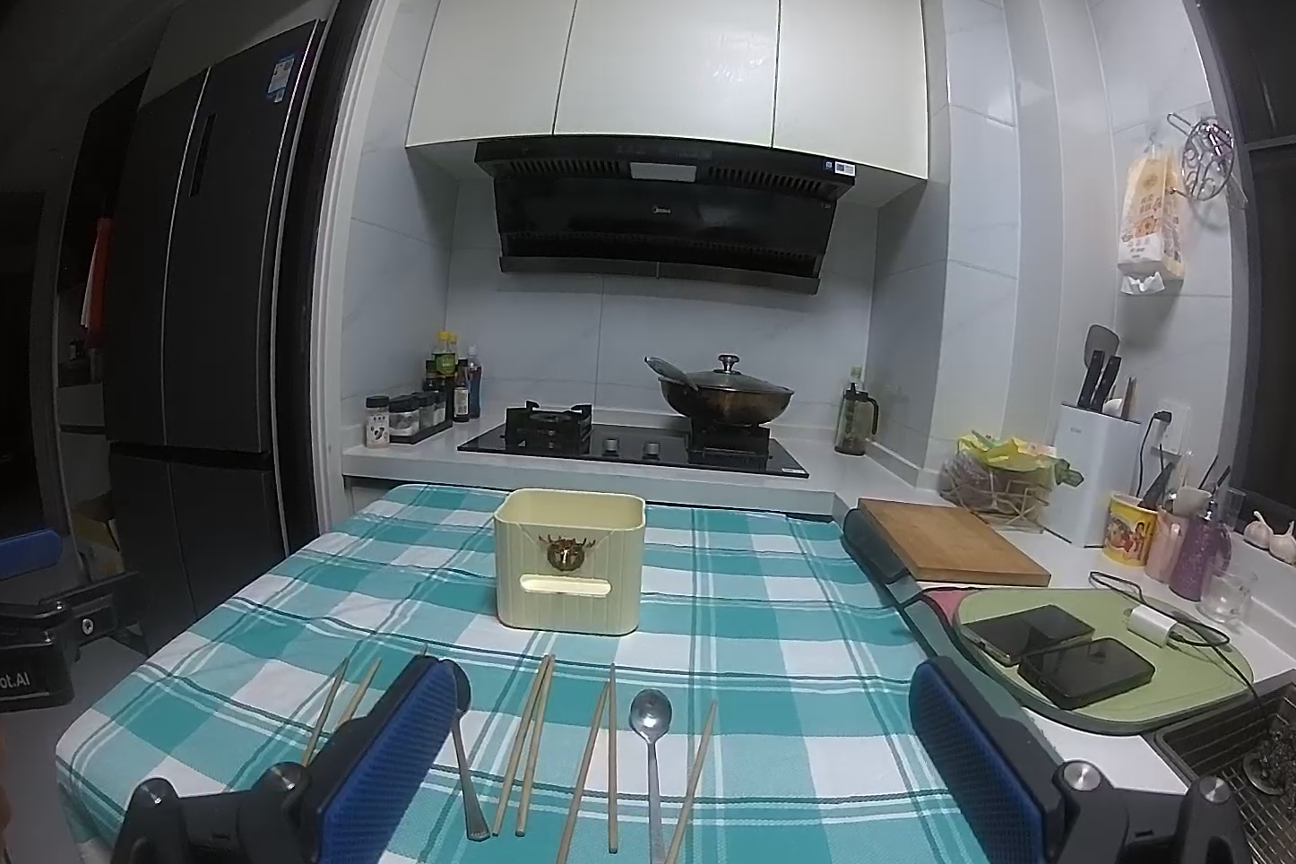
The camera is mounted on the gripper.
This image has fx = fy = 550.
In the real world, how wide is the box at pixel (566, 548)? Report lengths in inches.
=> 6.2 in.
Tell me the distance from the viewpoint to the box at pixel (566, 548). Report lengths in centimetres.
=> 55.8 cm.
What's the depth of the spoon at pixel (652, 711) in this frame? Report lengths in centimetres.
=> 44.4 cm.
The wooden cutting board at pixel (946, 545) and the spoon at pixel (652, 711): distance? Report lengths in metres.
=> 0.497 m.
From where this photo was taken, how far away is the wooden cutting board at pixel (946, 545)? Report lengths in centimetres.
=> 71.6 cm.
